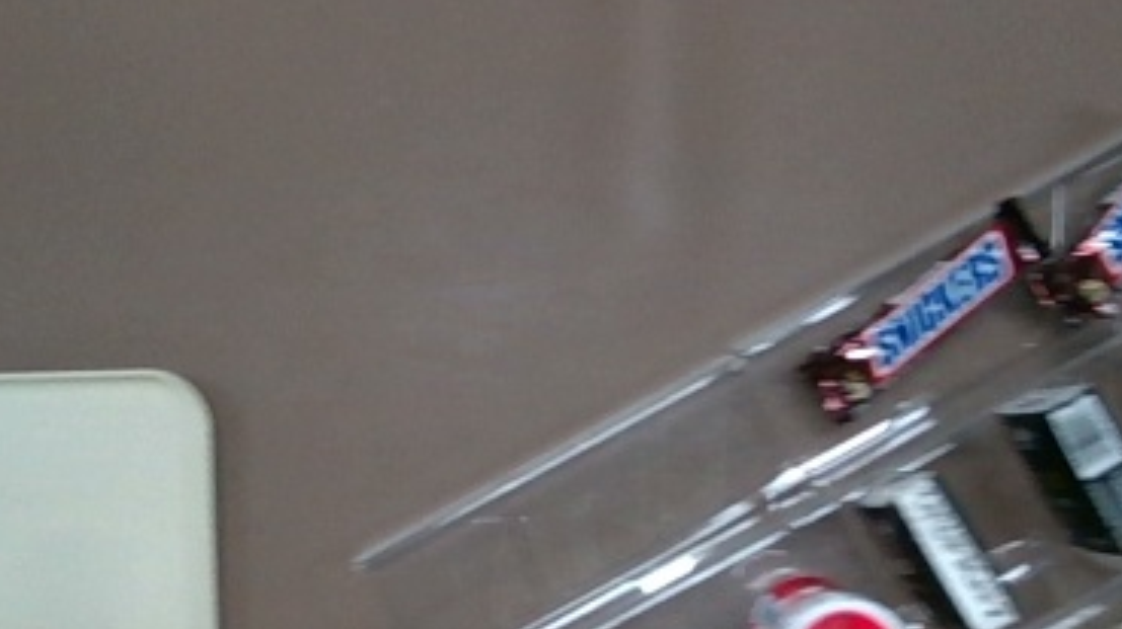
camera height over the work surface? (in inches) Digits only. 25
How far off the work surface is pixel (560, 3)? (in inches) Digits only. 0
